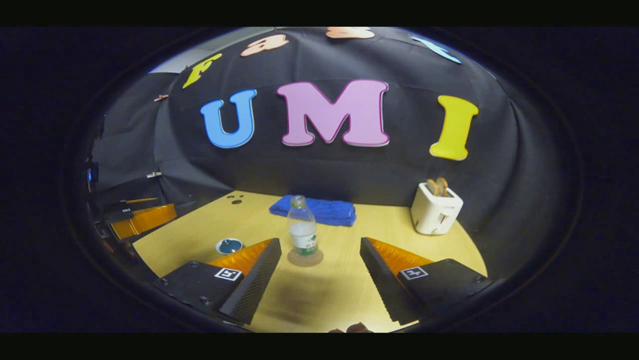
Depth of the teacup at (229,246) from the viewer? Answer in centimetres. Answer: 36.3 cm.
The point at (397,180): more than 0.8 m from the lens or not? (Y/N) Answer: N.
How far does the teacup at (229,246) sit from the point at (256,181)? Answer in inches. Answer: 16.0 in.
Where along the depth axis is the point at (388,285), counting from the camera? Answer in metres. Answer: 0.071 m.
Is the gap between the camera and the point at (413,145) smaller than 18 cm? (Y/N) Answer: N.
